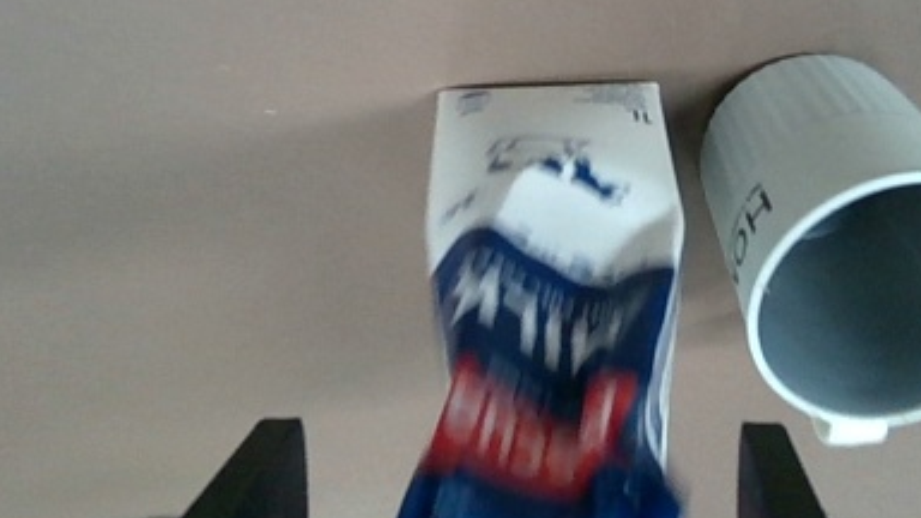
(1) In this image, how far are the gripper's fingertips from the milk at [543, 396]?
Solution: 1.7 centimeters
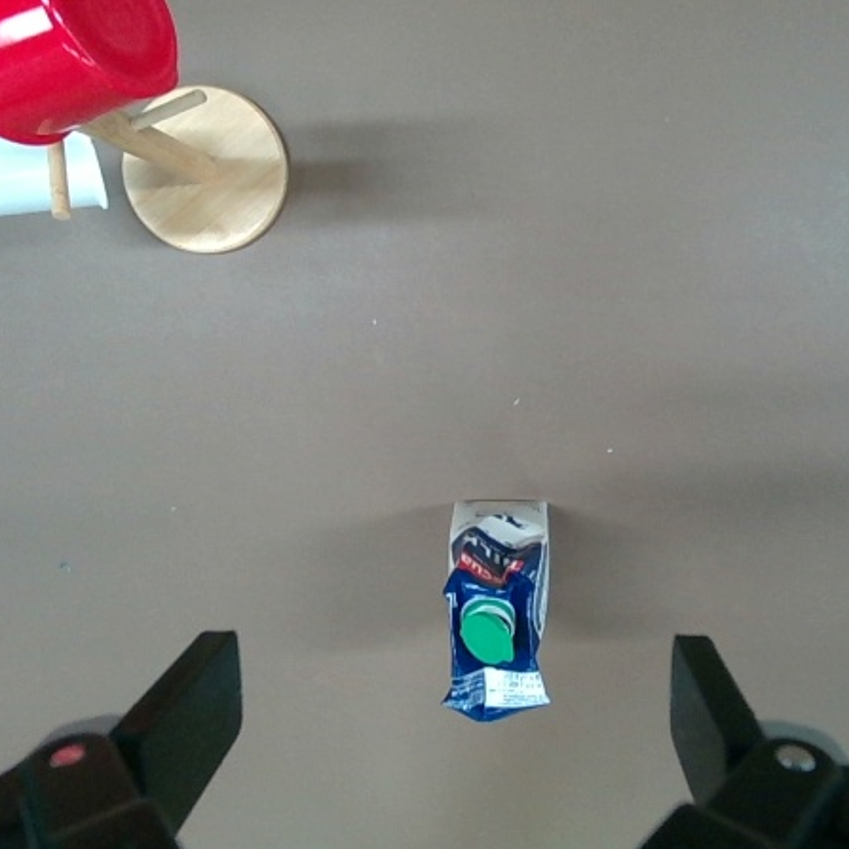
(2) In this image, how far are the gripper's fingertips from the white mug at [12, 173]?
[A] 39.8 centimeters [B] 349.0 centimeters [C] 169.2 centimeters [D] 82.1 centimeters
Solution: [A]
